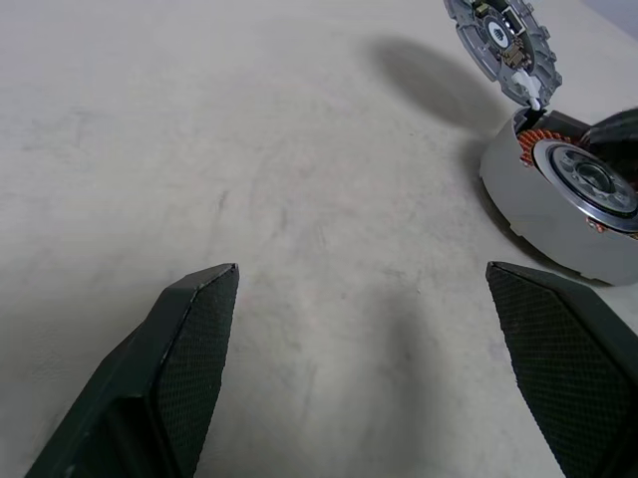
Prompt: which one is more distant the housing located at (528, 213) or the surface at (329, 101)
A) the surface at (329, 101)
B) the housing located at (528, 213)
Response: A

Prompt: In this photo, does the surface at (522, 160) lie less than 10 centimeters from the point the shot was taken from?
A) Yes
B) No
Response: B

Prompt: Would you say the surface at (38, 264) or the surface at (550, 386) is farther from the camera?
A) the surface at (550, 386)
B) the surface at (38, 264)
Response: B

